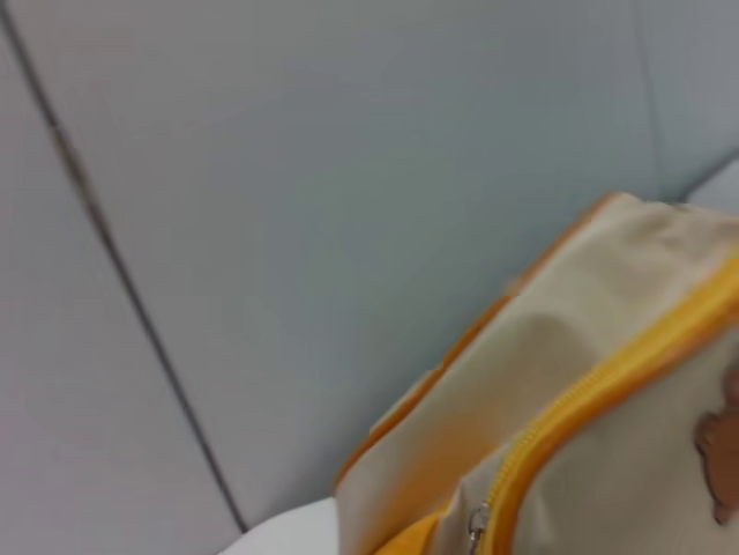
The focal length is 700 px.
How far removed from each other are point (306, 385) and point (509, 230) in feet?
0.568

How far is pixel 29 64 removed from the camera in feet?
0.959

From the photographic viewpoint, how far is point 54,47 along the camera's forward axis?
0.296 metres

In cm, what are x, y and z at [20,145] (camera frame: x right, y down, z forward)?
(-14.3, -5.7, 29.8)

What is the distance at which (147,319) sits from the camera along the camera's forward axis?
1.125ft

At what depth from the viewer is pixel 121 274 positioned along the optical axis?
0.332 meters

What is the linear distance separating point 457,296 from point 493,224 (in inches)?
2.07

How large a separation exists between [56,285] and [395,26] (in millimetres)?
221

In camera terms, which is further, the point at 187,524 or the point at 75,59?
the point at 187,524

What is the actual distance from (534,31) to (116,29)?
0.260 m

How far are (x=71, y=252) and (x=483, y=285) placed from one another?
0.257 m

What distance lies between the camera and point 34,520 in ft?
1.091

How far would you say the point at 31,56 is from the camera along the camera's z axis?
0.292 metres

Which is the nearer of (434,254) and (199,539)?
(199,539)

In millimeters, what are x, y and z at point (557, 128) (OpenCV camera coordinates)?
(131, -102, 473)

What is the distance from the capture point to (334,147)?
0.380m

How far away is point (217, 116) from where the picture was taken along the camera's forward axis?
1.118ft

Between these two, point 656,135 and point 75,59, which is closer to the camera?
point 75,59

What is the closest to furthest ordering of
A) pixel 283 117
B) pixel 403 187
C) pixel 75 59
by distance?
pixel 75 59, pixel 283 117, pixel 403 187

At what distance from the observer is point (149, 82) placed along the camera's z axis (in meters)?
0.320

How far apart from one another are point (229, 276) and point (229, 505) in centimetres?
12.8

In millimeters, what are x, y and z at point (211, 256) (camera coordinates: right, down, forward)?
(-75, -12, 353)

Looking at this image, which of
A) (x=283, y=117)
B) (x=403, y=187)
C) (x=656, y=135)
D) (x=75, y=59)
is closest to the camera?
(x=75, y=59)
